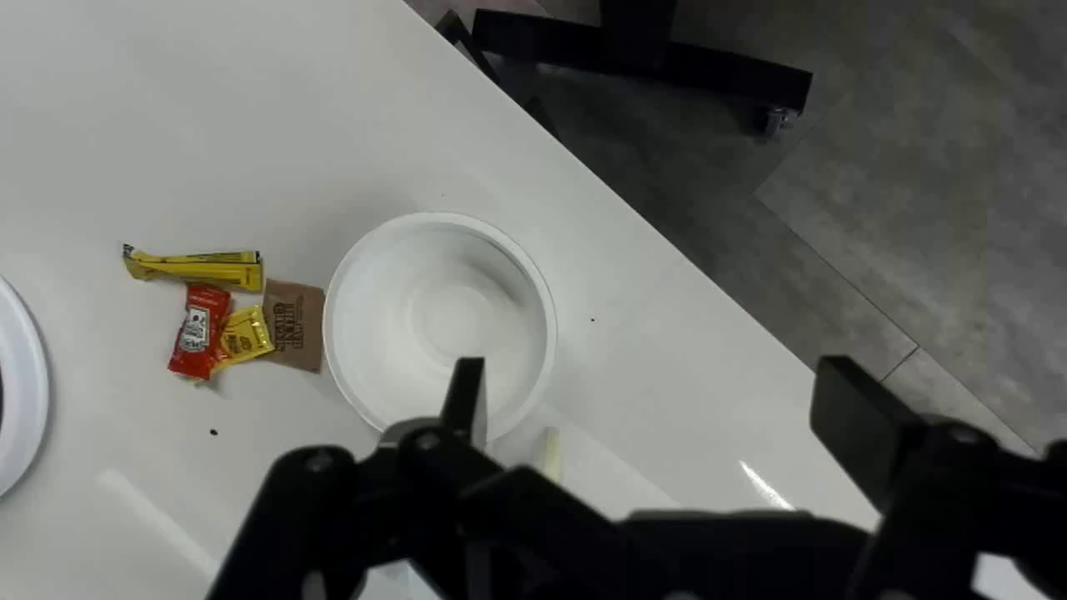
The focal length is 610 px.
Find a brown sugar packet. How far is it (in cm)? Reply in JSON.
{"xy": [294, 301], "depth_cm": 46.2}
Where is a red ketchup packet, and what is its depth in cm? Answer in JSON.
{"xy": [209, 298], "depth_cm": 46.7}
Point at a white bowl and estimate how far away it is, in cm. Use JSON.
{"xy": [438, 297], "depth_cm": 44.7}
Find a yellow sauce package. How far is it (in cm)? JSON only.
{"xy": [220, 267], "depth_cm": 45.9}
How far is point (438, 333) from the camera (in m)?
0.450
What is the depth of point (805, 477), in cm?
42.8
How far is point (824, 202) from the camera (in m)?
1.227
